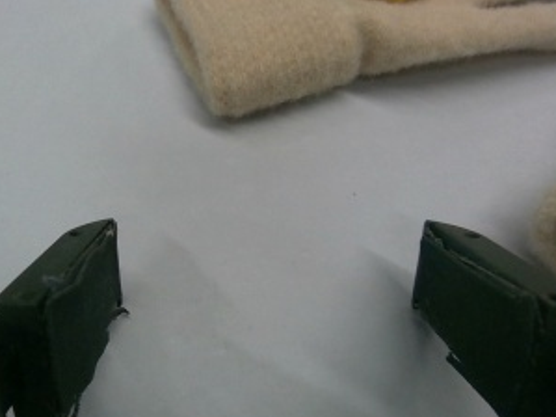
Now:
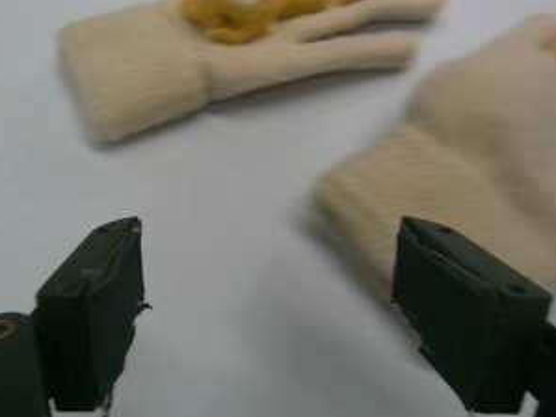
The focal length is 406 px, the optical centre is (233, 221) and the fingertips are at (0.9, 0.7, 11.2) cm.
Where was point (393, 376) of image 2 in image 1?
out of view
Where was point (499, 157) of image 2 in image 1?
out of view
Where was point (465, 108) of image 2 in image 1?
out of view
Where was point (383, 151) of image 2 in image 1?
out of view
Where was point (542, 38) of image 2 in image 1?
out of view
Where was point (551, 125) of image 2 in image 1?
out of view
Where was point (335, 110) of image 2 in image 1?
[520, 102]
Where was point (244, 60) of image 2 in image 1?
[418, 22]
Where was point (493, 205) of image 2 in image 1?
out of view
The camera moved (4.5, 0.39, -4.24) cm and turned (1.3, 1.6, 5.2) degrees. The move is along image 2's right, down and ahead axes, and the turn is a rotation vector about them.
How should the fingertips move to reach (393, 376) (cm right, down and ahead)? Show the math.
Same point in image 1: out of view, so can't triangulate
Estimated depth ≈ 12.9 cm
Right of the camera = (x − centre x) × depth ÷ focal length = (393 − 233) × 12.9 ÷ 406 = 5.1 cm
Down from the camera = (y − centre y) × depth ÷ focal length = (376 − 221) × 12.9 ÷ 406 = 4.9 cm
Offset = (right, down, depth) − fingertips = (5.1, 4.9, 12.9) − (0.9, 0.7, 11.2) = (4.2, 4.2, 1.7) cm
Between the fingers? no
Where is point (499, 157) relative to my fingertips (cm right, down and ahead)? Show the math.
Same point in image 1: out of view, so can't triangulate
Estimated depth ≈ 13.9 cm
Right of the camera = (x − centre x) × depth ÷ focal length = (499 − 233) × 13.9 ÷ 406 = 9.1 cm
Down from the camera = (y − centre y) × depth ÷ focal length = (157 − 221) × 13.9 ÷ 406 = -2.2 cm
Offset = (right, down, depth) − fingertips = (9.1, -2.2, 13.9) − (0.9, 0.7, 11.2) = (8.2, -2.9, 2.7) cm
Between the fingers? no
